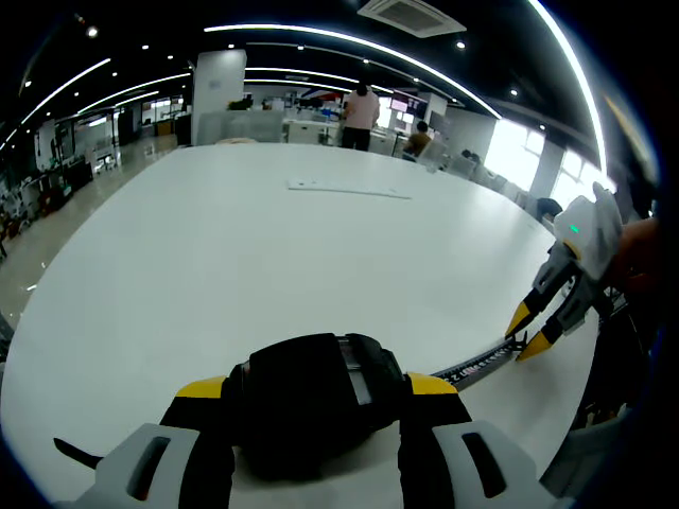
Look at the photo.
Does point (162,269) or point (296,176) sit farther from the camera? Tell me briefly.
Point (296,176), I'd say.

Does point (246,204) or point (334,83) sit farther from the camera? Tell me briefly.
Point (334,83), I'd say.

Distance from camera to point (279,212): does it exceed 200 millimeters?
Yes

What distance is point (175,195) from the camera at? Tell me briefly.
Looks like 349 millimeters.

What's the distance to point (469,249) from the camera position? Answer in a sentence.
That's 361 millimeters.

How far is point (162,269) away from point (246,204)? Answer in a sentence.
That's roughly 186 millimeters.

